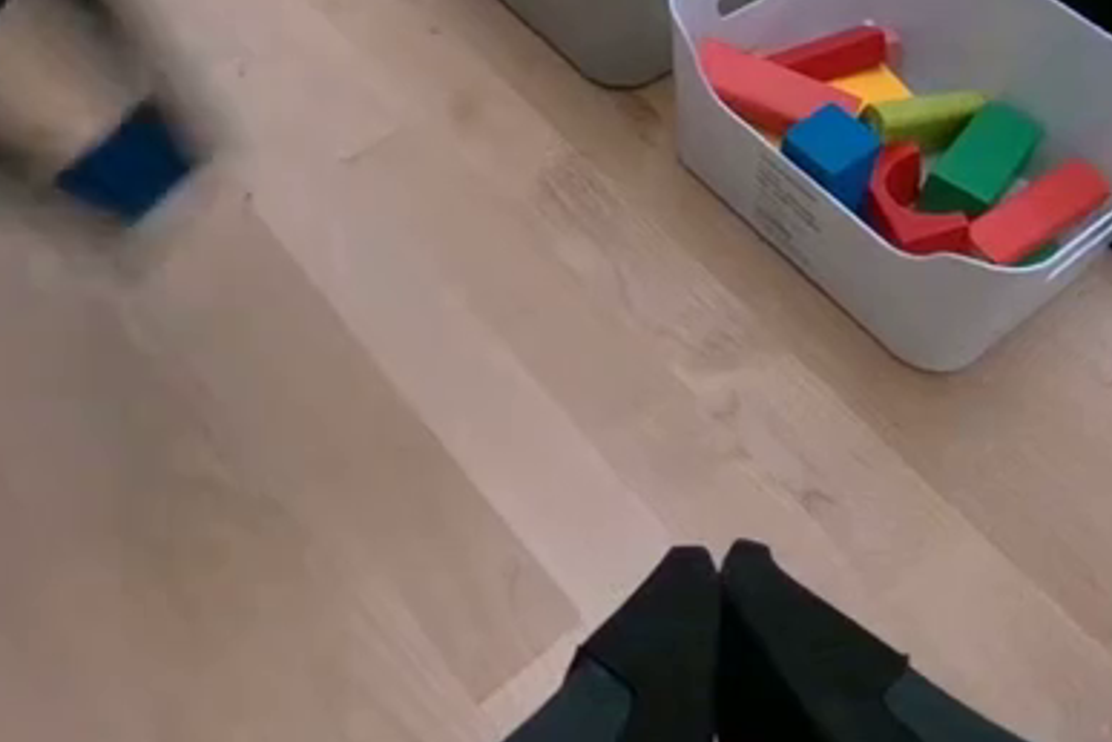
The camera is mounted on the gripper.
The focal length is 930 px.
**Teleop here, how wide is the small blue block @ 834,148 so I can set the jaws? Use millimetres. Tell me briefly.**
The small blue block @ 834,148: about 35 mm.

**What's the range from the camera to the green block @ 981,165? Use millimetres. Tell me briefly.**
Estimated at 410 mm.

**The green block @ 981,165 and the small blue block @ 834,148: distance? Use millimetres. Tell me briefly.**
Roughly 83 mm.

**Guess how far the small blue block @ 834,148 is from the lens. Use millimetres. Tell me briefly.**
About 371 mm.

